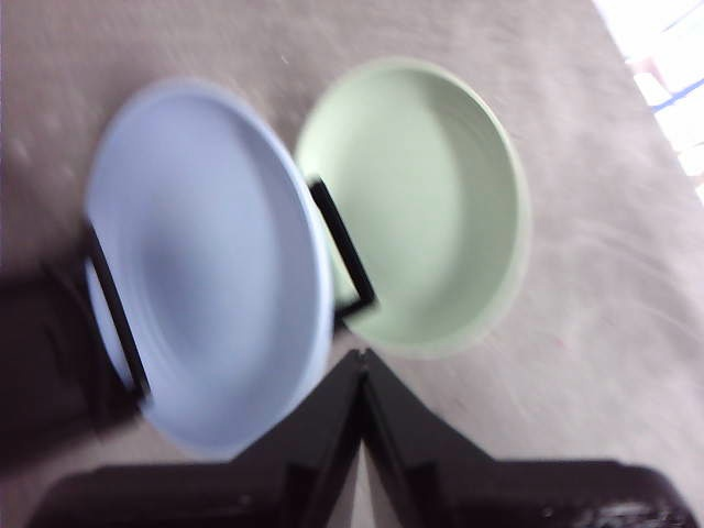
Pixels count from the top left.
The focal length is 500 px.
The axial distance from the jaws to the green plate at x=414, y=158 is 10 in.
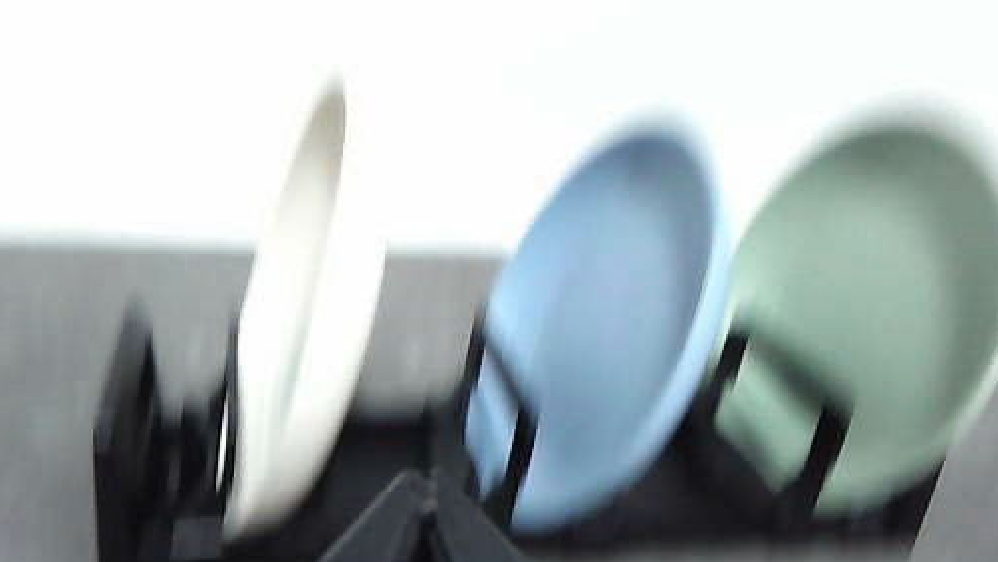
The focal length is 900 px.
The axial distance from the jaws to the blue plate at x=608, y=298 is 13 in.
